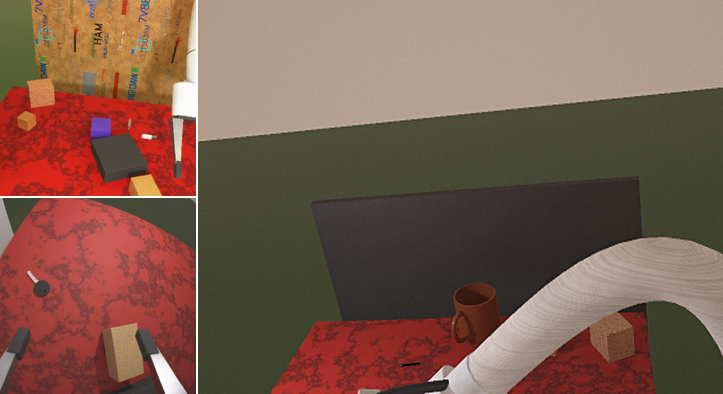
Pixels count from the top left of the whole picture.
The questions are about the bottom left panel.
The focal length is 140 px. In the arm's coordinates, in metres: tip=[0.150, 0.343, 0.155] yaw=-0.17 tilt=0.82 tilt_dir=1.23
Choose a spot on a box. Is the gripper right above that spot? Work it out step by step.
Box: at (123, 352)
Spot straight below the gripper: (71, 334)
Gap right in the image ~ 0.069 m
Gap up in the image ~ -0.028 m
Image right, in the arm's axes = (cos(yaw), sin(yaw)) = (cos(-0.17), sin(-0.17)) = (0.986, -0.169)
Image up, in the arm's axes = (-sin(yaw), cos(yaw)) = (0.169, 0.986)
Move = gap right * image right + gap up * image up = 0.069 * (0.986, -0.169) + (-0.028) * (0.169, 0.986) = (0.063, -0.039) m
New position = tip + move = (0.150, 0.343) + (0.063, -0.039) = (0.213, 0.304) m
Distance to move = sqrt(0.063**2 + (-0.039)**2) = 0.074 m
Lined up (within 0.02 m)? 0.074 >= 0.02, so no
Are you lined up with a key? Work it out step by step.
Key: at (40, 286)
Spot straight below the gripper: (71, 334)
Gap right in the image ~ -0.055 m
Gap up in the image ~ 0.077 m
Image right, in the arm's axes = (cos(yaw), sin(yaw)) = (cos(-0.17), sin(-0.17)) = (0.986, -0.169)
Image up, in the arm's axes = (-sin(yaw), cos(yaw)) = (0.169, 0.986)
Move = gap right * image right + gap up * image up = -0.055 * (0.986, -0.169) + 0.077 * (0.169, 0.986) = (-0.041, 0.085) m
New position = tip + move = (0.150, 0.343) + (-0.041, 0.085) = (0.109, 0.428) m
Distance to move = sqrt((-0.041)**2 + 0.085**2) = 0.094 m
Lined up (within 0.02 m)? 0.094 >= 0.02, so no
